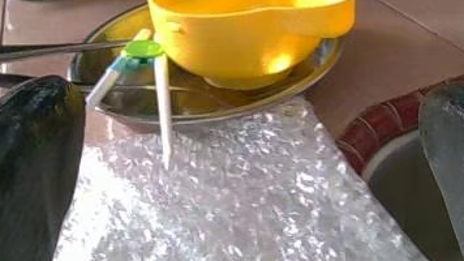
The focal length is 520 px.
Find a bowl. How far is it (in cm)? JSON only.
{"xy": [237, 20], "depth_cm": 26.1}
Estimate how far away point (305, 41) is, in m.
0.276
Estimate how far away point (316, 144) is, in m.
0.221
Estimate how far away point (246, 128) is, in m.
0.237
